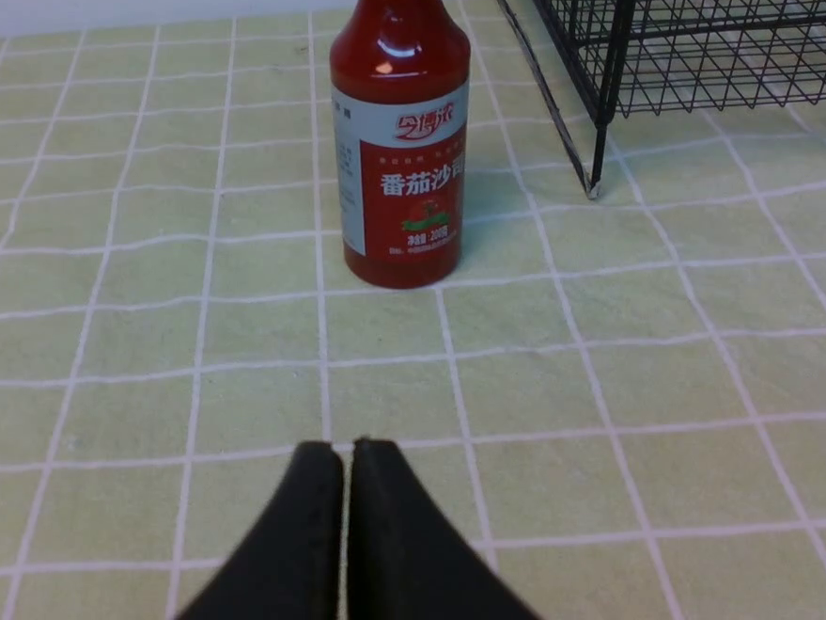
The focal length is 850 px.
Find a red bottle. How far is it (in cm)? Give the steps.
Position in the image: (400, 49)
Endpoints: (334, 115), (466, 115)
Span in pixels = 466 − 334 = 132 px
Actual span ≈ 4.9 cm
Depth = focal length × actual span ÷ span in pixels = 850 × 4.9 ÷ 132 = 31.6 cm
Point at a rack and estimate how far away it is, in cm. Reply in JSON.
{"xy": [659, 7], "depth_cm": 52.0}
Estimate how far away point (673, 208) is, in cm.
37.7
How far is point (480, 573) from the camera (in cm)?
8.2
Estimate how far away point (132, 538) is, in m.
0.273
